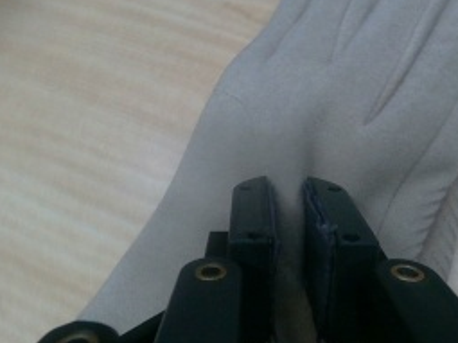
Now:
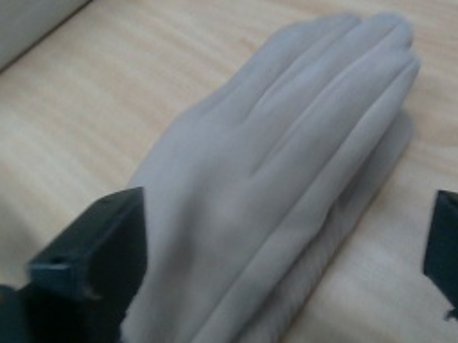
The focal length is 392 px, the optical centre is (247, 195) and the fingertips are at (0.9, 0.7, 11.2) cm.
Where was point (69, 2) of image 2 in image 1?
out of view
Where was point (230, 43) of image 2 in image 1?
[212, 10]
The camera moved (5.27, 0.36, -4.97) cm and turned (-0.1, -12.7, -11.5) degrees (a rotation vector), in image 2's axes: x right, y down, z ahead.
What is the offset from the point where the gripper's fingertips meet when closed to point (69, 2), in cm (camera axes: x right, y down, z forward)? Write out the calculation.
Match in image 1: out of view, so can't triangulate
Depth by eye ≈ 28.1 cm
Right of the camera ≈ -12.9 cm
Down from the camera ≈ -14.0 cm
Offset = (right, down, depth) - fingertips = (-12.9, -14.0, 28.1) - (0.9, 0.7, 11.2) = (-13.8, -14.7, 16.9) cm
Between the fingers? no
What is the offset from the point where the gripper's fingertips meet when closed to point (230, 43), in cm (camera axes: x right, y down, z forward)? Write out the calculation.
Match in image 1: (212, 10)
Lens distortion: small
Corrected for the turn = (212, 10) rotated by (0.1, 12.7, 11.5) degrees = (337, 12)
Shift in x = 337 - 230 = 107 px
Pixels from centre = 337 - 247 = 90 px
Depth = (focal length · move right - pixels from centre · move ahead) / shift = (392 · 5.27 - 90 · (-4.97)) / 107 = (2065.84 - (-447.3)) / 107 = 2513.14 / 107 = 23.5 cm
Right of the camera = (x - centre x) · depth / focal length = (230 - 247) · 23.5 / 392 = -1.0 cm
Down from the camera = (y - centre y) · depth / focal length = (43 - 195) · 23.5 / 392 = -9.1 cm
Offset = (right, down, depth) - fingertips = (-1.0, -9.1, 23.5) - (0.9, 0.7, 11.2) = (-1.9, -9.8, 12.3) cm
Between the fingers? no
